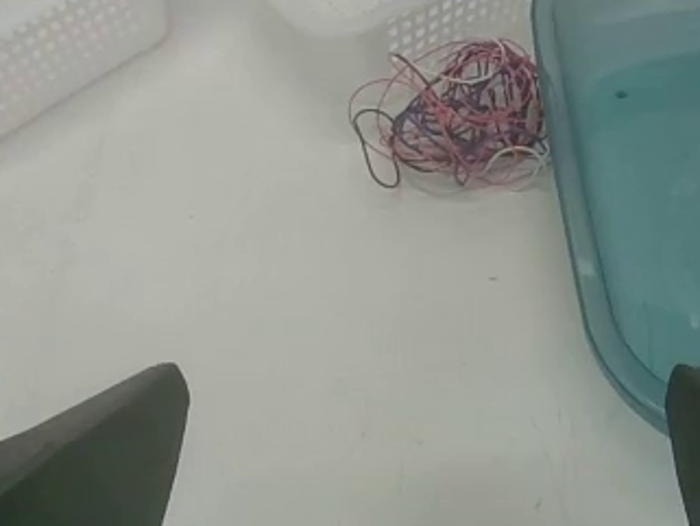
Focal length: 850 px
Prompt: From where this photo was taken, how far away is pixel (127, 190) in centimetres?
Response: 62.3 cm.

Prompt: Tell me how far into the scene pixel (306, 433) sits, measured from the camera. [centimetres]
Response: 47.8 cm.

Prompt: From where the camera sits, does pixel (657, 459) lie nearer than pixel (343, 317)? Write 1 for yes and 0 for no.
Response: 1

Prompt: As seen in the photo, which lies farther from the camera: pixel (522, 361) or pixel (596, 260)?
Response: Pixel (522, 361).

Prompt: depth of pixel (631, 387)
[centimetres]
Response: 36.5 cm.

